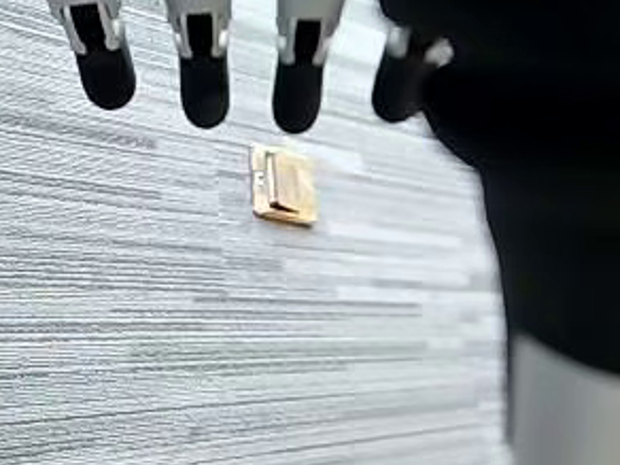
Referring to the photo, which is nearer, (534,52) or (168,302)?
(534,52)

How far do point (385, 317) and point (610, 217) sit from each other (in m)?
0.91

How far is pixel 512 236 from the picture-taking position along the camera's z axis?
0.199ft

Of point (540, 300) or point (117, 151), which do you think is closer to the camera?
point (540, 300)

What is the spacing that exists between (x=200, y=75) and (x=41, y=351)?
0.56m

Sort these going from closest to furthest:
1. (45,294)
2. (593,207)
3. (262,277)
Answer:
(593,207) → (45,294) → (262,277)

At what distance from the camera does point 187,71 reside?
0.578 ft

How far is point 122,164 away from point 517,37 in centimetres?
74.2

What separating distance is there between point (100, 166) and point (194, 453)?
0.34 meters

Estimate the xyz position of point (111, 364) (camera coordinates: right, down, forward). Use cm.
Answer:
(-21.0, 13.9, 70.1)

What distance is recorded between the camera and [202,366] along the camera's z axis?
763mm

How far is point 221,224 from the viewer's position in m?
0.82

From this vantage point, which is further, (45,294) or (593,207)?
(45,294)

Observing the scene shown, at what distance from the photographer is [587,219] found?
0.172 feet

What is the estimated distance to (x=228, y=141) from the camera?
2.790 feet

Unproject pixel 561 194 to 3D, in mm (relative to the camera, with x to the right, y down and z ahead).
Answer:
(20, -3, 54)

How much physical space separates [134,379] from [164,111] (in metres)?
0.32

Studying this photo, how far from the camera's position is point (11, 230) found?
2.192 ft

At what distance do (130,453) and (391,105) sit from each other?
0.64 metres

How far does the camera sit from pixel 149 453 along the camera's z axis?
0.71m

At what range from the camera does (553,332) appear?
0.188 ft

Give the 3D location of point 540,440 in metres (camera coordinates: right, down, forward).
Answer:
(0.022, 0.020, 0.064)

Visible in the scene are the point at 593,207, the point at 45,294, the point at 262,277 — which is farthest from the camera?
the point at 262,277
